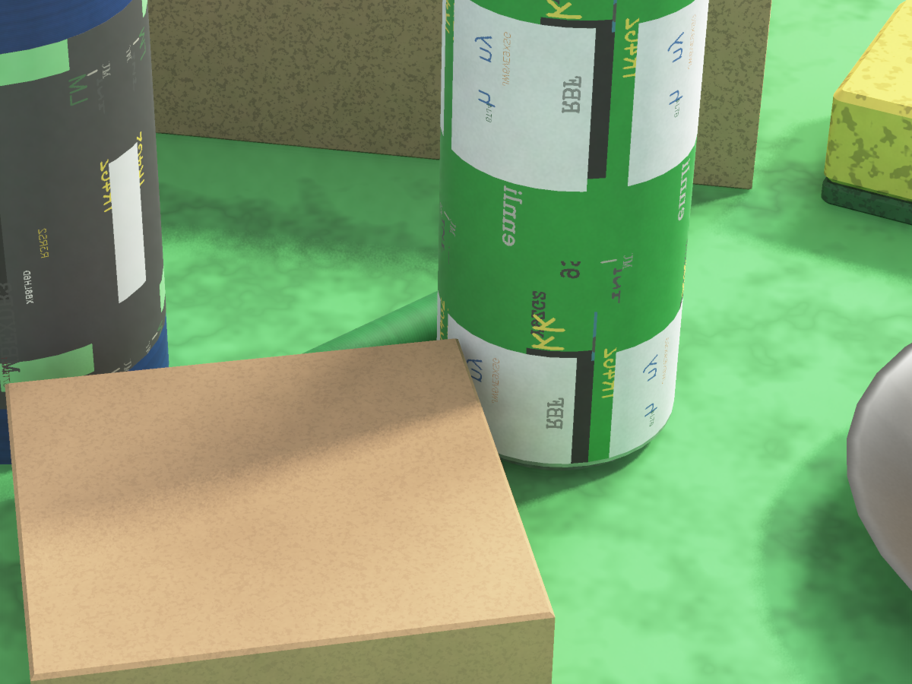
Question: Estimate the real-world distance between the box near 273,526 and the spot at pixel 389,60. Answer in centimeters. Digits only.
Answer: 18.9

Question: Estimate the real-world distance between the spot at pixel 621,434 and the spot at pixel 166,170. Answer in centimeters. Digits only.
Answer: 16.5

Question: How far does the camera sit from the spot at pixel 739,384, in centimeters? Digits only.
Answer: 55.9

